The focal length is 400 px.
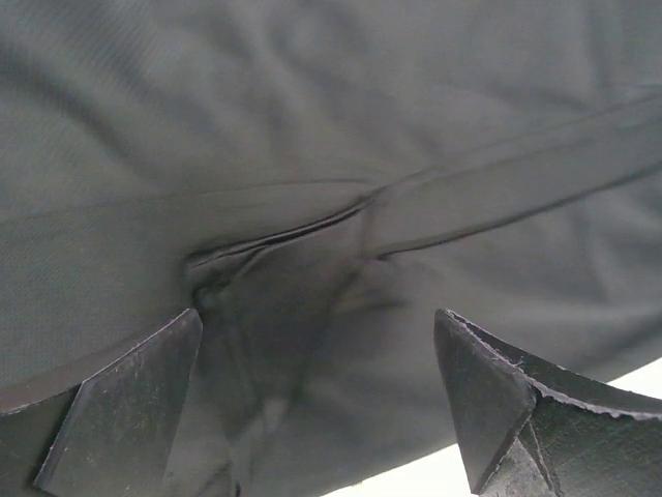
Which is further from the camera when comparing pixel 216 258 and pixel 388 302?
pixel 388 302

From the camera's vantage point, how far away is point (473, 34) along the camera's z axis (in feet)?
0.55

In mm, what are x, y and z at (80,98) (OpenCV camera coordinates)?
(-91, -54, 142)

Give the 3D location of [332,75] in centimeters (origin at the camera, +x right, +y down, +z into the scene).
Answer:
(-0.2, -7.0, 15.9)

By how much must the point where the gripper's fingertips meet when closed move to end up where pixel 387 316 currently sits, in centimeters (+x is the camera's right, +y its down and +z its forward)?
(3.1, 0.5, 3.5)

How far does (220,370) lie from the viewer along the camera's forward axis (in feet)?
0.56

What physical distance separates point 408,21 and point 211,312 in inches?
5.61

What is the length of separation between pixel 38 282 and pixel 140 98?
0.08 metres

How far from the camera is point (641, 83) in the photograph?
0.624 feet

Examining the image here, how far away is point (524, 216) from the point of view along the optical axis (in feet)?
0.62

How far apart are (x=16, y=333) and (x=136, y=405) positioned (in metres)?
0.09

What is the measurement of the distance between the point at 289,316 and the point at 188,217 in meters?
0.06

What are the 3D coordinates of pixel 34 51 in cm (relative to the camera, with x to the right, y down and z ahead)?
(-10.3, -6.8, 13.6)

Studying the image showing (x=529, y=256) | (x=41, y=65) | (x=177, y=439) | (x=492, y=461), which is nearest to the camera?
(x=492, y=461)

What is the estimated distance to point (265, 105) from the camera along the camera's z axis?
0.15 metres

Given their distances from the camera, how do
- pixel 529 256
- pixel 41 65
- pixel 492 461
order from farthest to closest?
pixel 529 256, pixel 41 65, pixel 492 461

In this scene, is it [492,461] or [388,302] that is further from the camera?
[388,302]

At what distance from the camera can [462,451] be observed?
11.8cm

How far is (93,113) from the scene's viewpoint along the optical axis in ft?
0.47

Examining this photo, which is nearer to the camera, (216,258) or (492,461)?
(492,461)

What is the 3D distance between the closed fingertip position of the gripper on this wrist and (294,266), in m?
0.03

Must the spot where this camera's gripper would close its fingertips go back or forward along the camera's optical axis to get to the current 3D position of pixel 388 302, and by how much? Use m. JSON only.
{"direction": "forward", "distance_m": 0.034}

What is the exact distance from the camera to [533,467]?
76mm

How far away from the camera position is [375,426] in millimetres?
192

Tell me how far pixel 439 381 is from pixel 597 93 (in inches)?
6.09

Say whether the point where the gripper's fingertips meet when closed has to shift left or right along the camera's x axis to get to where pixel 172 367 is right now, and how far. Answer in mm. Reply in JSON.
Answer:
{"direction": "left", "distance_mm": 42}

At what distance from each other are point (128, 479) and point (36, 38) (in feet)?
0.47
